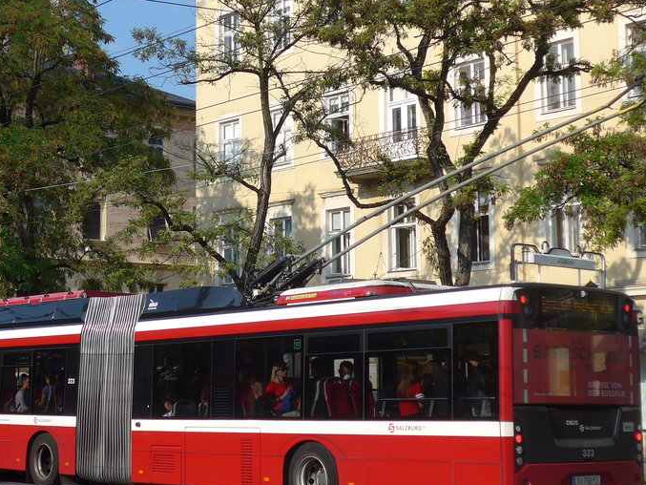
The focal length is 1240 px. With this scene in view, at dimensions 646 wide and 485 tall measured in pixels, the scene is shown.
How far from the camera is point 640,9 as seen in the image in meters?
25.7

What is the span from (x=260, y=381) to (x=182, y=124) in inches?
1710

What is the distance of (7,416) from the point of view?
73.3 feet

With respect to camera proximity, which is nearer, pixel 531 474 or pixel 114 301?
pixel 531 474

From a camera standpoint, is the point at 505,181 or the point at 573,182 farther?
the point at 505,181

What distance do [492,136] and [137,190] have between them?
31.7ft

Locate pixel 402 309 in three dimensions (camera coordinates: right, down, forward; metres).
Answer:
(0.96, 0.82, 15.29)

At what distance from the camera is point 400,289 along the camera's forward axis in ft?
53.4

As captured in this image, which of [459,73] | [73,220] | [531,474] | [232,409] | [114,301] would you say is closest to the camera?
[531,474]

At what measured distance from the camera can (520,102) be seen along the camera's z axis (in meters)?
32.3

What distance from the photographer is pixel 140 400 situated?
19.4 meters

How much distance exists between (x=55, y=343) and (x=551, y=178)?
913 cm

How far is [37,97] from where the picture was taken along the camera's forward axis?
38883 millimetres

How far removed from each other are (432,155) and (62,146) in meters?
15.2

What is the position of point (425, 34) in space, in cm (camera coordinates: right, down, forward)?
(195, -397, 2383)

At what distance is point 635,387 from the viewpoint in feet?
51.2

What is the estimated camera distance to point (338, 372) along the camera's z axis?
1609 cm

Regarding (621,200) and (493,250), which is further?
(493,250)

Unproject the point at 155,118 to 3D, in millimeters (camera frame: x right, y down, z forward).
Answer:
(-5500, -4049, 40427)

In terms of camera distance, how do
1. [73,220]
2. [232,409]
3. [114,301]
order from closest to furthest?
[232,409]
[114,301]
[73,220]

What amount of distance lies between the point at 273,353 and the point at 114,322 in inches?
170

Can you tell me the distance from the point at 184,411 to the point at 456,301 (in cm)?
560

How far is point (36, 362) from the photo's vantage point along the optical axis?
2183cm
